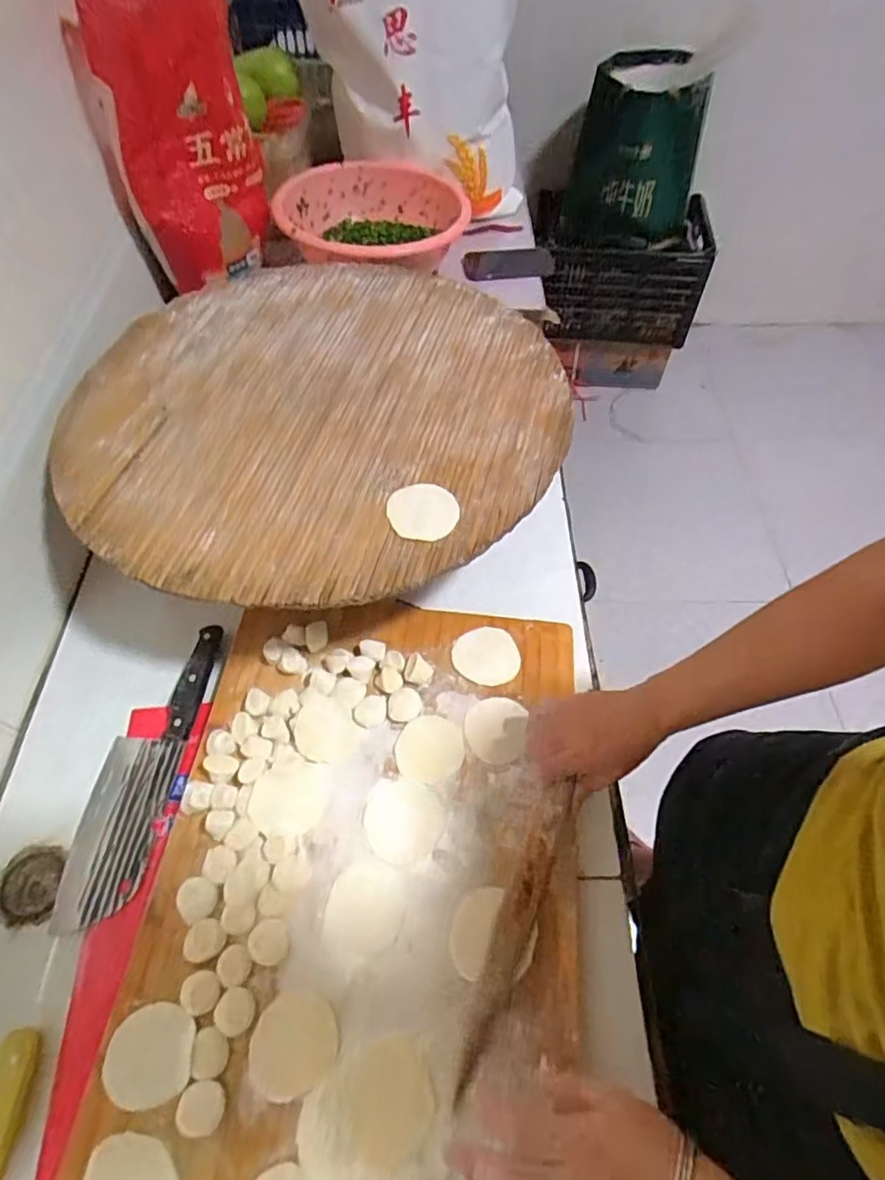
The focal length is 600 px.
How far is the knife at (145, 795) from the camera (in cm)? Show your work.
Edge pixels: (203, 628), (94, 926)
Physical span across the view ≈ 31.4 cm
Span in pixels = √((203 - 94)² + (926 - 628)²) = 317 px
Depth = focal length × physical span / span in pixels = 600 × 31.4 / 317 = 59.4 cm
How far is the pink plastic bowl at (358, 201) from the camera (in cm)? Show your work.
Edge pixels: (270, 206), (470, 220)
Physical span across the view ≈ 31.8 cm
Span in pixels = √((470 - 270)² + (220 - 206)²) = 200 px
Depth = focal length × physical span / span in pixels = 600 × 31.8 / 200 = 95.4 cm
